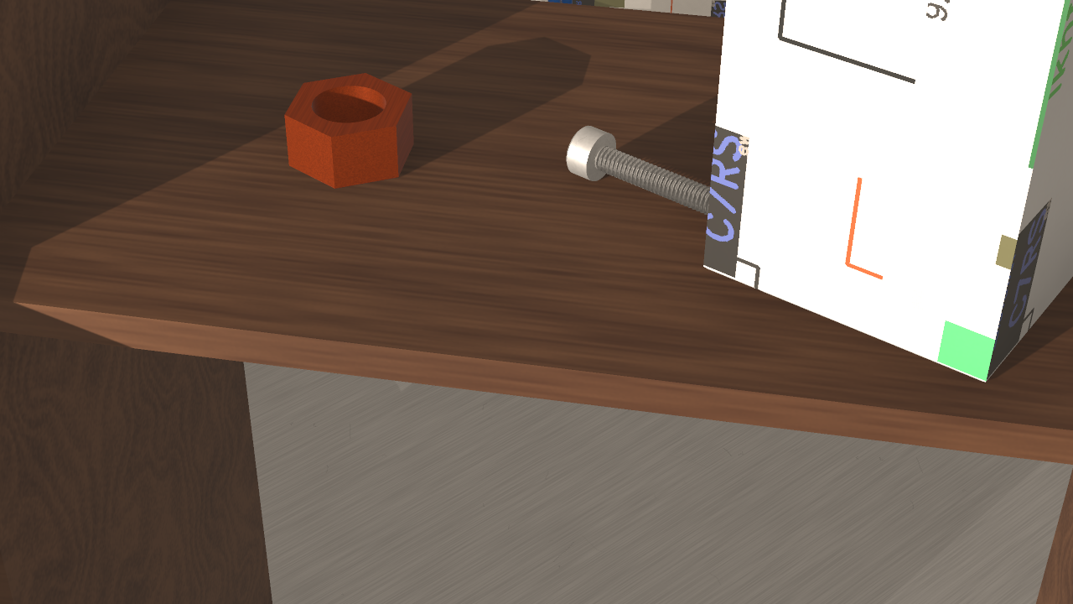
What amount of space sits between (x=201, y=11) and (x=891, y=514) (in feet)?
1.23

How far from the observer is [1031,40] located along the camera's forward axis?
0.28 meters

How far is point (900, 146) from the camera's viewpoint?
0.993 ft

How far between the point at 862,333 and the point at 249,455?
0.941ft

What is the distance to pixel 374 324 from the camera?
33.1 cm

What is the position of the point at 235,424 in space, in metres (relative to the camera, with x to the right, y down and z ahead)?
(-0.099, 0.040, 0.543)

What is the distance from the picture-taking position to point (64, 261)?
34.7 cm

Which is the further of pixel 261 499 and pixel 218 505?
pixel 261 499

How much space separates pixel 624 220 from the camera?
0.36m

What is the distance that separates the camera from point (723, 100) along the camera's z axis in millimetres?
322

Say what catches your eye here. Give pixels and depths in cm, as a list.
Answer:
- nut (349, 143): 36.5 cm

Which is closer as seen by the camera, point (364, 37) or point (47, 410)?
point (47, 410)

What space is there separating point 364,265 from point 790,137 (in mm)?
93

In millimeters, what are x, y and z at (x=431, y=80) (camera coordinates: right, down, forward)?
(-26, -55, 411)

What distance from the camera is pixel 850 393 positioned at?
315mm

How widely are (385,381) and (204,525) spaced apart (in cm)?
23.1

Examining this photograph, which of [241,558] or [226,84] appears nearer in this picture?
[226,84]

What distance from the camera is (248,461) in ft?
1.84
